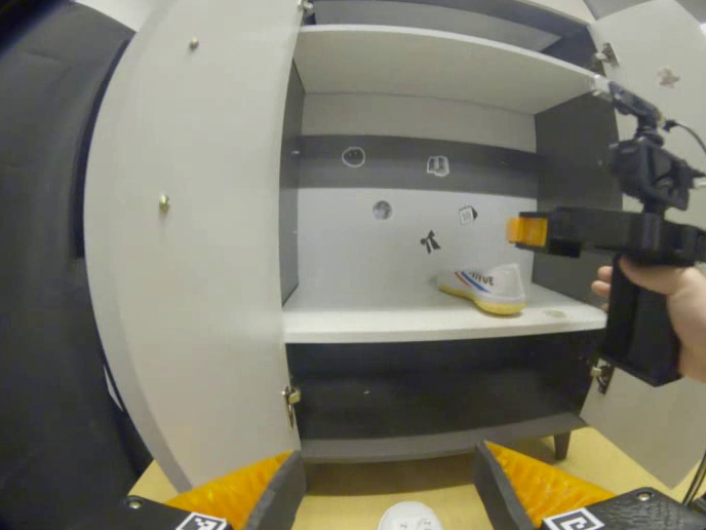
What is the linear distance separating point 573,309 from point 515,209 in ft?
0.971

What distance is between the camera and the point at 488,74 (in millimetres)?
466

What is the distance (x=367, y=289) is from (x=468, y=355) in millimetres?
268

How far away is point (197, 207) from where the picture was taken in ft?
0.570

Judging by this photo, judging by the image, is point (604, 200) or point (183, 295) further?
point (604, 200)

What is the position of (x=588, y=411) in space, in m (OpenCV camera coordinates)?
(0.402, 0.282, 0.403)

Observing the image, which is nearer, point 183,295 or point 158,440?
point 158,440

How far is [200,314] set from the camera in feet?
0.588

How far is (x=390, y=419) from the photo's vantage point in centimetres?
47.4

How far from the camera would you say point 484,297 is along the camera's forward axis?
0.410 meters

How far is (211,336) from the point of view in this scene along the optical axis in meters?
0.192

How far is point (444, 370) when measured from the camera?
639 millimetres

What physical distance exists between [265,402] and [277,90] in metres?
0.373

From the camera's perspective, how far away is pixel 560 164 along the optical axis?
54.1 cm

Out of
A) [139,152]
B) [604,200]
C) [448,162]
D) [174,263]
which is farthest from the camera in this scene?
[448,162]

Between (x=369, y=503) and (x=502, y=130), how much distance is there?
2.783 feet

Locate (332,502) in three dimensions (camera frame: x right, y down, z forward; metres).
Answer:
(-0.046, 0.425, 0.391)

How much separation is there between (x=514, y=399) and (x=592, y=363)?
0.166m

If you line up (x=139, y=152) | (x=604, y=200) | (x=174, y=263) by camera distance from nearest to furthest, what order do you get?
(x=139, y=152)
(x=174, y=263)
(x=604, y=200)

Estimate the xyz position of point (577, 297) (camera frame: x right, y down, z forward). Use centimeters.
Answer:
(41.3, 6.1, 50.1)

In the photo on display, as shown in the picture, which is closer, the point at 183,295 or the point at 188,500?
the point at 188,500

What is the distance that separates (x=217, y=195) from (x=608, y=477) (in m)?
0.721

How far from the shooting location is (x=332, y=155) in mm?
617
